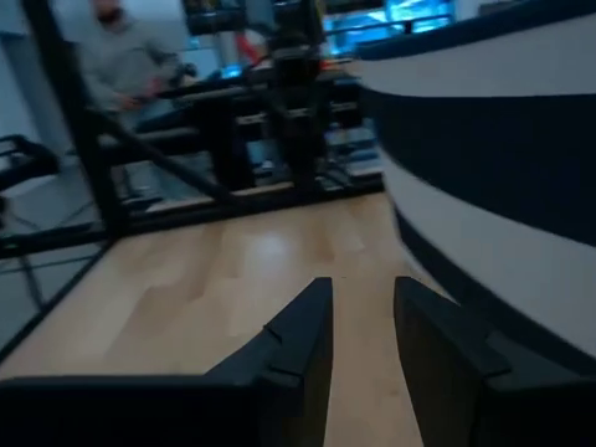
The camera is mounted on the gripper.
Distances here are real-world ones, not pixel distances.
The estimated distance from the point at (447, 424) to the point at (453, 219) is 0.221 m.
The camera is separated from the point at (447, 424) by 0.070 m.
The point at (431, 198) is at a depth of 0.298 m.
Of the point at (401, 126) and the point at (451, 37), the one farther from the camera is the point at (401, 126).
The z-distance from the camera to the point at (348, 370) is 0.339 m.
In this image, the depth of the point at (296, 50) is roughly 0.562 m.
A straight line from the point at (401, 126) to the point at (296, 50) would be 0.325 m long.
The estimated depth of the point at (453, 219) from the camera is 0.272 m.
